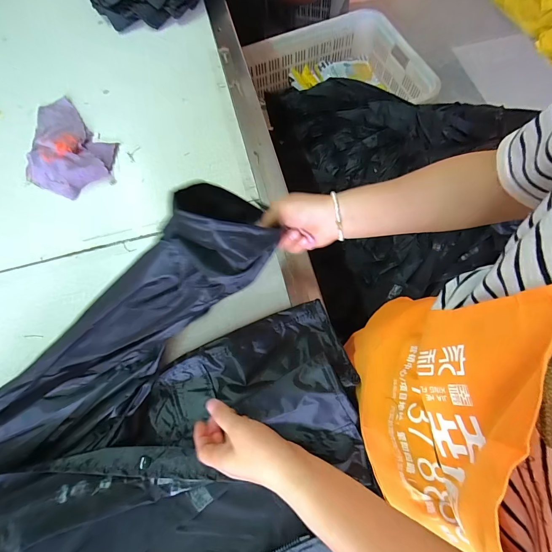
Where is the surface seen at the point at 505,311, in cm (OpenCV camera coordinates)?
(16.0, 2.5, 22.1)

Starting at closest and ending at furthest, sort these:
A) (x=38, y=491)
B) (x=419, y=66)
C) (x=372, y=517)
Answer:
(x=372, y=517), (x=38, y=491), (x=419, y=66)

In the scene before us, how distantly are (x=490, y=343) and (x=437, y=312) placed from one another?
7.2cm

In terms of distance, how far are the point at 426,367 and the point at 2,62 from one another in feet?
3.236

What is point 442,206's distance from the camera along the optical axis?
361 mm

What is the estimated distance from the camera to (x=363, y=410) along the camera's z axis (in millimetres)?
394

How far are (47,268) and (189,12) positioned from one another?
0.654m

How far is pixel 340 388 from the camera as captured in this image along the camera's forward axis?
0.396 meters

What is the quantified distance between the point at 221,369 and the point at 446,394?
291mm

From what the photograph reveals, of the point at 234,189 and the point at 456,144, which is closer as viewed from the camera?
the point at 234,189

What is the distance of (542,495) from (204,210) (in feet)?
1.212

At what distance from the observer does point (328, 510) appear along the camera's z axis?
259mm

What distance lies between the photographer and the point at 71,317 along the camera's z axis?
0.489 m

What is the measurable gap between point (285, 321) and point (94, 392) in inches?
10.81

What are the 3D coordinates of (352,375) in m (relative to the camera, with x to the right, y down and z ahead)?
(0.105, 0.137, 0.438)

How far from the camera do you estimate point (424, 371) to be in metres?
0.281

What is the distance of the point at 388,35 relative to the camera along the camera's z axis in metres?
1.387

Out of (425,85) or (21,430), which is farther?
(425,85)

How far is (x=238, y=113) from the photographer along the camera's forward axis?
2.069 feet

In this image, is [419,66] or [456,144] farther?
[419,66]

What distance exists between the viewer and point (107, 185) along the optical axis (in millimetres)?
569

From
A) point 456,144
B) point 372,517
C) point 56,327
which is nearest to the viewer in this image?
point 372,517

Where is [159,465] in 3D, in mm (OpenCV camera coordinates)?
(-138, 225, 376)
